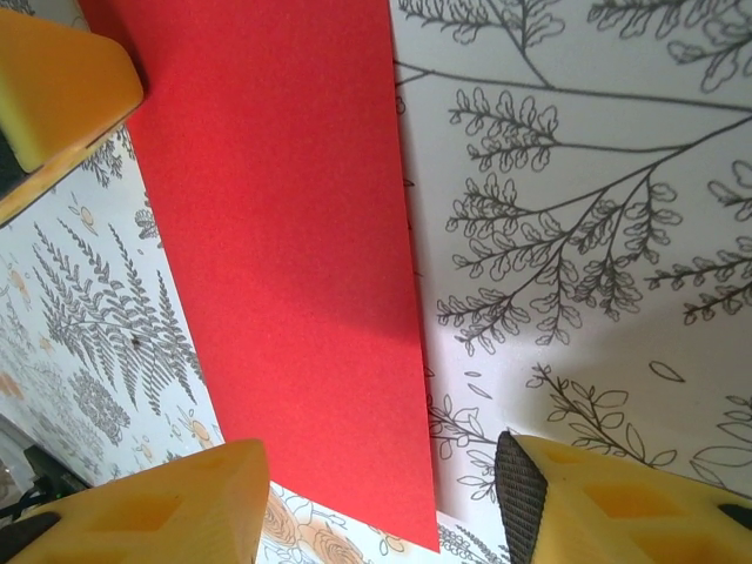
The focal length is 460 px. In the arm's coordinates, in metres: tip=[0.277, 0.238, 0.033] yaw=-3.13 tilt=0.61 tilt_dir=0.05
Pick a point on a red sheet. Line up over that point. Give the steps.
Red sheet: at (264, 126)
Where the gripper would land: (438, 393)
Offset right in the image ≈ -0.046 m
Offset up in the image ≈ 0.059 m
Image right, in the arm's axes = (cos(yaw), sin(yaw)) = (cos(-3.13), sin(-3.13)) = (-1.000, -0.012)
Image up, in the arm's axes = (-sin(yaw), cos(yaw)) = (0.012, -1.000)
Move = offset right × image right + offset up × image up = -0.046 × (-1.000, -0.012) + 0.059 × (0.012, -1.000) = (0.047, -0.058) m
Goal = tip + move = (0.277, 0.238) + (0.047, -0.058) = (0.324, 0.180) m
Length of the move = √(0.047² + (-0.058)²) = 0.075 m
Lined up to begin with (within 0.02 m)? 0.075 ≥ 0.02, so no
